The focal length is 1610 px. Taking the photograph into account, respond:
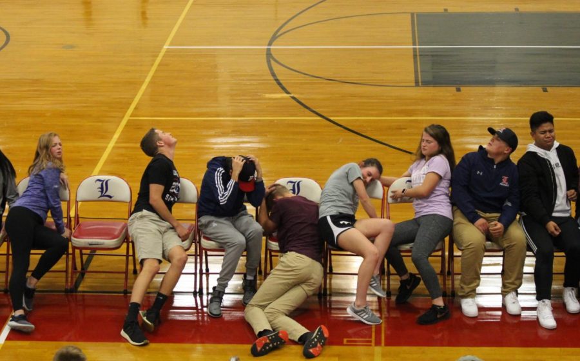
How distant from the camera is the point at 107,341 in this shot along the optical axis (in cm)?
1312

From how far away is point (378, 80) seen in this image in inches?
1021

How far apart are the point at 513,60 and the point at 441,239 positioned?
1386cm

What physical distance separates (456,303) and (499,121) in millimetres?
8589

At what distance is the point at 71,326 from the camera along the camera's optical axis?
13.6 metres

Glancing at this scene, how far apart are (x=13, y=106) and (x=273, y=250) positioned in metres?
10.3

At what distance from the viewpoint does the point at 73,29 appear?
1227 inches

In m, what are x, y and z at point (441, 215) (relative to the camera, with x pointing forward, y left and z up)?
(14.18, -1.34, -0.31)

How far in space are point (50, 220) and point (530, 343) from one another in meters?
5.59

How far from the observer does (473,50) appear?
1120 inches

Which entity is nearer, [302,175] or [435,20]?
[302,175]

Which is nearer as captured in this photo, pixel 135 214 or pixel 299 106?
pixel 135 214

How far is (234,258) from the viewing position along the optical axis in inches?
552

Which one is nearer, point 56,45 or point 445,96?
point 445,96

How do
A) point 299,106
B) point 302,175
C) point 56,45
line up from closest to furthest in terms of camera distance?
point 302,175 → point 299,106 → point 56,45

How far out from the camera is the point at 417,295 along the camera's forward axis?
48.2 ft

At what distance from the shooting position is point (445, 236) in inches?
556

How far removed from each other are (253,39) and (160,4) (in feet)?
16.4

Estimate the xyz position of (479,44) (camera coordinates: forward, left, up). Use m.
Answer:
(28.91, -3.41, 2.43)

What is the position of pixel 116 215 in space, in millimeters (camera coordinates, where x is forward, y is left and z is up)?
(17844, 1917, -389)

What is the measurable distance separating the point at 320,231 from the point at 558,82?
1225 centimetres

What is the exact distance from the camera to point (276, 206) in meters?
14.2

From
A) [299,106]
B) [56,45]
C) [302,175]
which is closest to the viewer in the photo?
[302,175]
